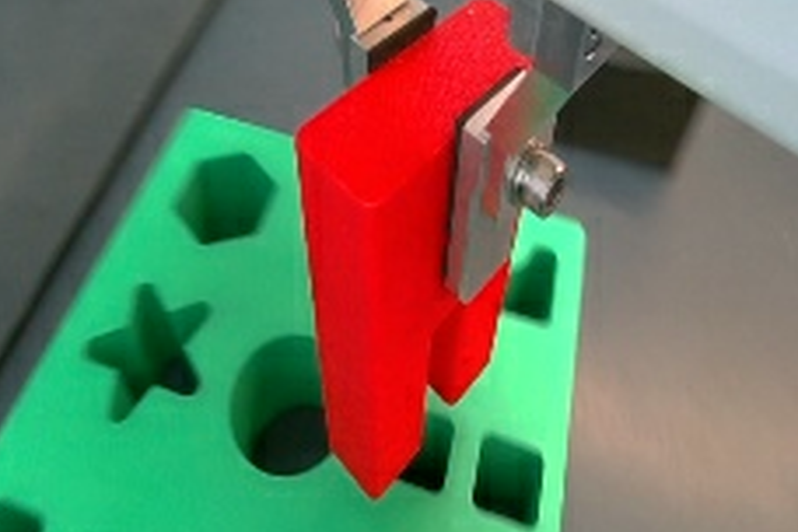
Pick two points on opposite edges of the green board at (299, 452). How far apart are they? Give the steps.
Physical span ≈ 23.4 cm
Endpoints: (5, 427), (563, 475)
Span in pixels = √((563 - 5)² + (475 - 427)²) = 560 px
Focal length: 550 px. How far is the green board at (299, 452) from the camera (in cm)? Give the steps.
Depth = focal length · physical span / span in pixels = 550 · 23.4 / 560 = 23.0 cm
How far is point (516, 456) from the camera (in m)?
0.239
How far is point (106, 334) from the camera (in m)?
0.252
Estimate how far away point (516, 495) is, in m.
0.255
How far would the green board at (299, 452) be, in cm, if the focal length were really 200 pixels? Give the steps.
Depth = focal length · physical span / span in pixels = 200 · 23.4 / 560 = 8.4 cm
